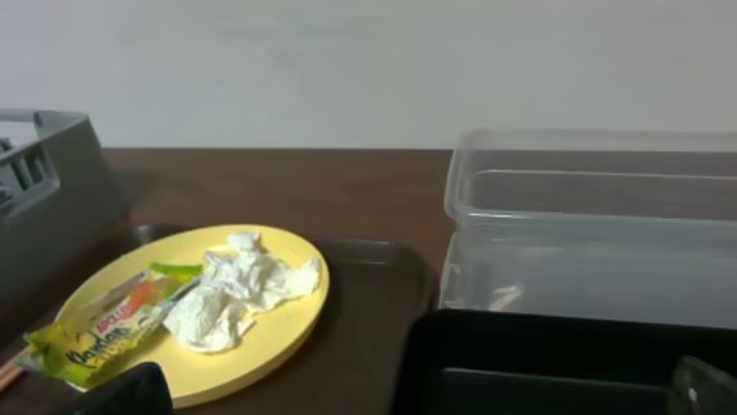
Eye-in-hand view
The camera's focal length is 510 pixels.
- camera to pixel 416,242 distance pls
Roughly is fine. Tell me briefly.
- Measured from the camera, pixel 416,242 is 0.44 m away.
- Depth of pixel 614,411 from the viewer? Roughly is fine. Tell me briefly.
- The depth of pixel 614,411 is 0.27 m.
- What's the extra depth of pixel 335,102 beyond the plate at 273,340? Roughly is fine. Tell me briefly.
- The depth gap between the plate at 273,340 and the farther pixel 335,102 is 0.28 m.
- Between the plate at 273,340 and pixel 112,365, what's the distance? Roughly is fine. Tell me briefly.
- The direct distance between the plate at 273,340 and pixel 112,365 works out to 0.10 m.
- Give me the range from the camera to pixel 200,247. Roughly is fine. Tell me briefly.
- The estimated depth of pixel 200,247 from the camera is 0.43 m.
